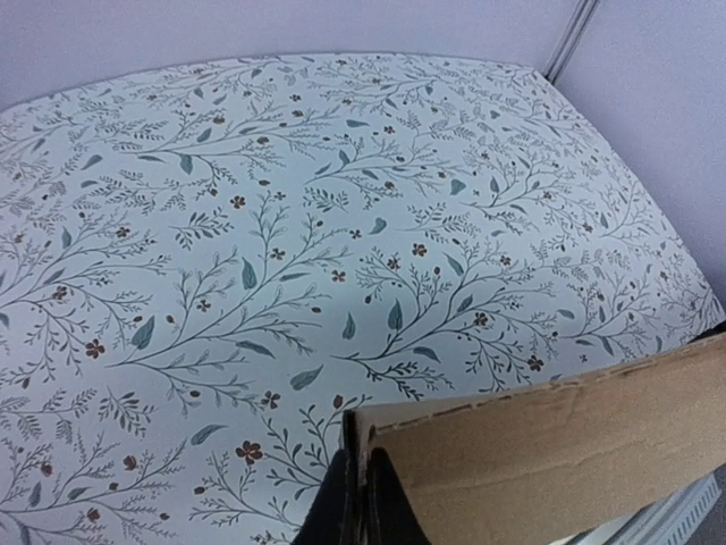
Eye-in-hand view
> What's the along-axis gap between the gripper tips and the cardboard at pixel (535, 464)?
2.8 cm from the fingertips.
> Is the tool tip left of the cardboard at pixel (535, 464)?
yes
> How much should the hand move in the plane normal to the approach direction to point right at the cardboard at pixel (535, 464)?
It's 7.4 cm to the right and 4.7 cm down.
